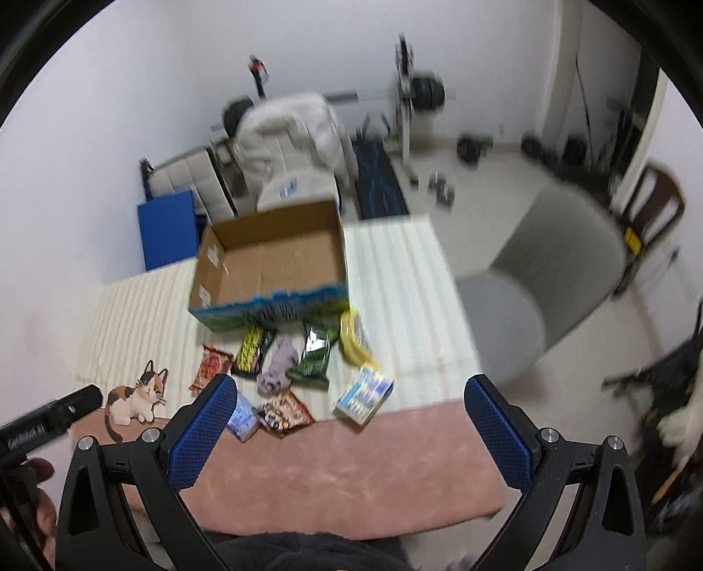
### What distance separates the light blue packet located at (243, 419) from the camera? Answer in feet.
1.4 feet

### Kindly provide the distance between the grey chair located at (569, 245) and the light blue packet located at (243, 419). Answer in feet.
3.1 feet

### Which is farther away in this picture, the white jacket located at (291, 131) or the spot at pixel (533, 256)?
the white jacket located at (291, 131)

### ok so the weight rack located at (405, 123) and the grey chair located at (569, 245), which one is further away from the camera in this shot
the weight rack

### What's the distance from my viewpoint to the spot at pixel (209, 115)? Answer in feet.
5.2 feet

### Estimate the distance from the camera to the spot at pixel (529, 461). Answer in feet.
0.2 feet

